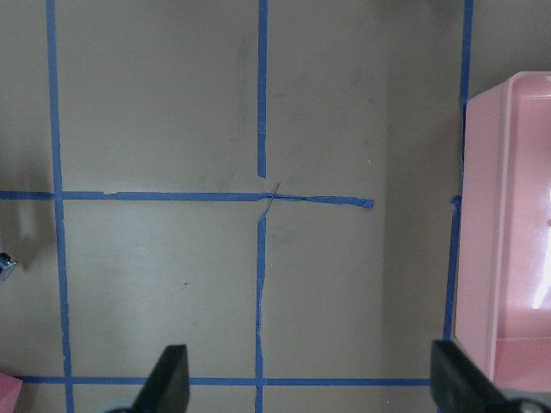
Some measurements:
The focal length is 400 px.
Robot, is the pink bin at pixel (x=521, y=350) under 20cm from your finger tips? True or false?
False.

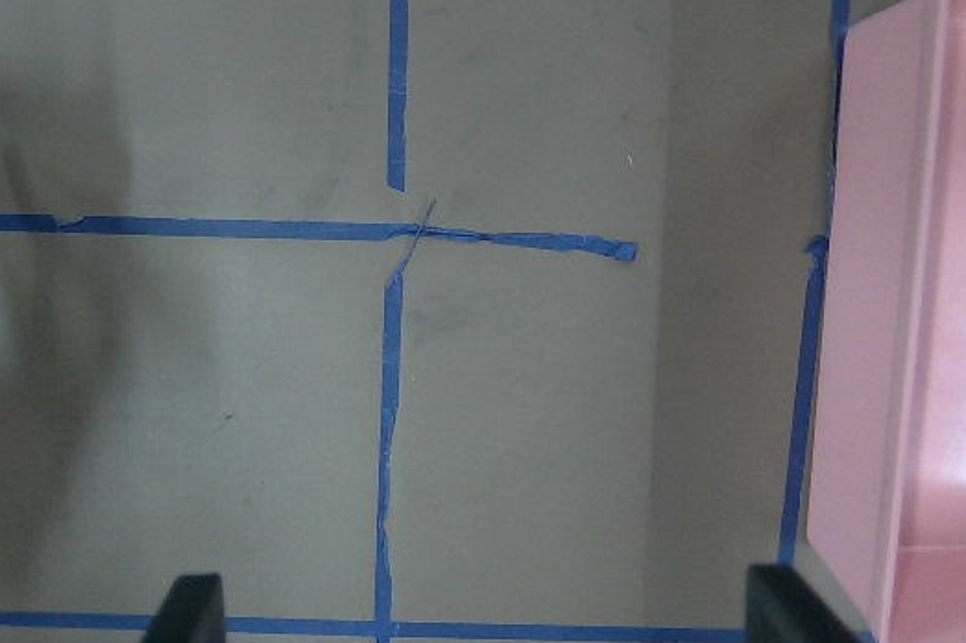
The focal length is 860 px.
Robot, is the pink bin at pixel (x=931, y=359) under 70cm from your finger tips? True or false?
True.

